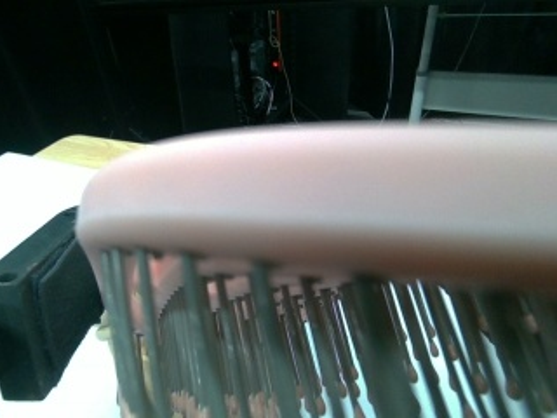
(1) How much distance separates the camera from pixel 300,26 (metres)? A rough figure will do.
Solution: Pixel 300,26 sits about 1.7 m away.
(2) Please tell me the depth of pixel 7,115 as seen from the camera. (Unit: metres) A rough figure will do.
Solution: The camera is 1.1 m from pixel 7,115.
(3) For pixel 300,94 and pixel 458,77, whose distance to the camera is larger?
Solution: Pixel 300,94 sits farther back.
